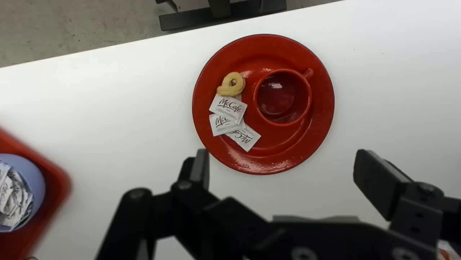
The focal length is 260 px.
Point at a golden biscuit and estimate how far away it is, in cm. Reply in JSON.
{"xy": [225, 90], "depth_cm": 48.7}
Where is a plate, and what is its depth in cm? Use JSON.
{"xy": [317, 137], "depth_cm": 50.2}
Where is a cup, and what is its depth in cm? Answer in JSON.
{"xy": [282, 94], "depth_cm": 49.6}
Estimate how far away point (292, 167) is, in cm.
50.9
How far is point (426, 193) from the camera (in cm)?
11.3
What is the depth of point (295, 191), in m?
0.546
